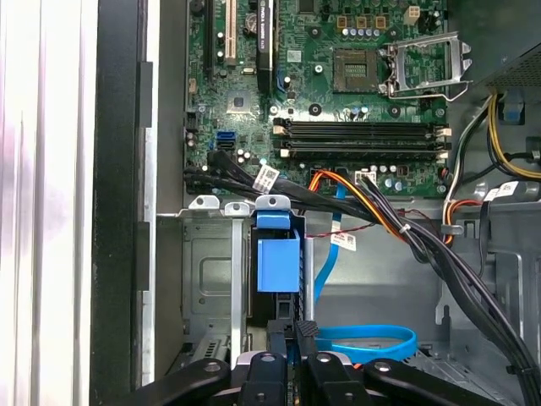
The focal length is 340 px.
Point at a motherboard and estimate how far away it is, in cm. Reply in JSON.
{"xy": [337, 84], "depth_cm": 31.3}
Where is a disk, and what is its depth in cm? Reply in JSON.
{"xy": [277, 262], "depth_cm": 16.7}
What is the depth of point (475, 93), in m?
0.303
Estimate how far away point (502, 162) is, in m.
0.284
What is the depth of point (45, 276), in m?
0.323
